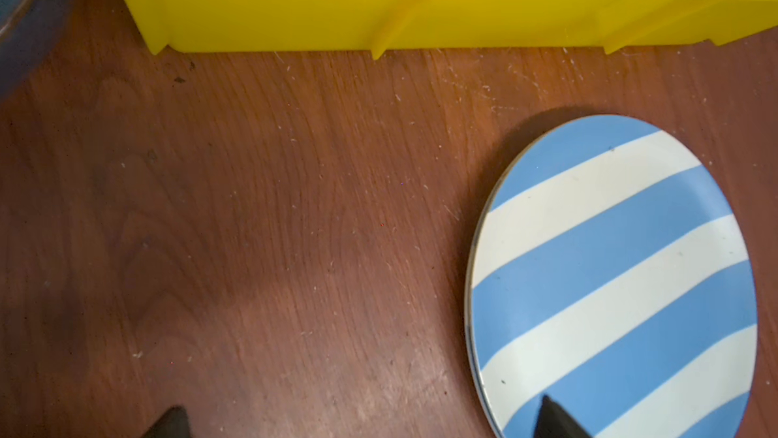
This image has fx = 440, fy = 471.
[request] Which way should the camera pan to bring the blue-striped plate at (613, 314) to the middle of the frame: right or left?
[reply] right
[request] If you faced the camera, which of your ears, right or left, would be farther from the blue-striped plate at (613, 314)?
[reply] right
